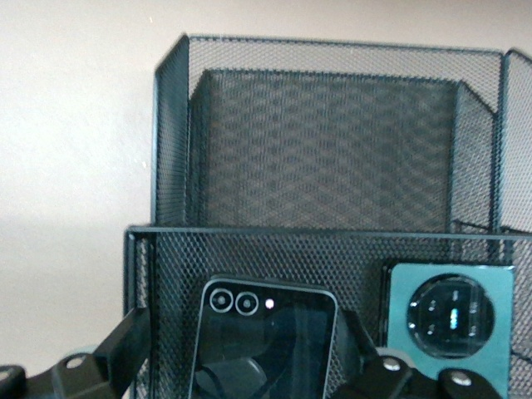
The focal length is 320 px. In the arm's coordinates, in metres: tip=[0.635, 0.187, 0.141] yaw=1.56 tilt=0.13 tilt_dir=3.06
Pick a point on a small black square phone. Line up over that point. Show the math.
Small black square phone: at (262, 342)
Spot straight below the gripper: (247, 314)
Gap right in the image ≈ 0.008 m
Gap up in the image ≈ -0.016 m
Image right, in the arm's axes = (cos(yaw), sin(yaw)) = (cos(1.56), sin(1.56)) = (0.011, 1.000)
Image up, in the arm's axes = (-sin(yaw), cos(yaw)) = (-1.000, 0.011)
Move = gap right * image right + gap up * image up = 0.008 * (0.011, 1.000) + (-0.016) * (-1.000, 0.011) = (0.016, 0.008) m
Target = tip + move = (0.635, 0.187) + (0.016, 0.008) = (0.651, 0.195) m
Distance to move = sqrt(0.016^2 + 0.008^2) = 0.018 m
Lined up before the move (within 0.02 m)? 0.018 < 0.02, so yes
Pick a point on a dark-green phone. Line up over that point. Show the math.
Dark-green phone: at (449, 327)
Spot straight below the gripper: (247, 314)
Gap right in the image ≈ 0.108 m
Gap up in the image ≈ -0.010 m
Image right, in the arm's axes = (cos(yaw), sin(yaw)) = (cos(1.56), sin(1.56)) = (0.011, 1.000)
Image up, in the arm's axes = (-sin(yaw), cos(yaw)) = (-1.000, 0.011)
Move = gap right * image right + gap up * image up = 0.108 * (0.011, 1.000) + (-0.010) * (-1.000, 0.011) = (0.011, 0.108) m
Target = tip + move = (0.635, 0.187) + (0.011, 0.108) = (0.646, 0.295) m
Distance to move = sqrt(0.011^2 + 0.108^2) = 0.109 m
Lined up before the move (within 0.02 m)? 0.109 >= 0.02, so no
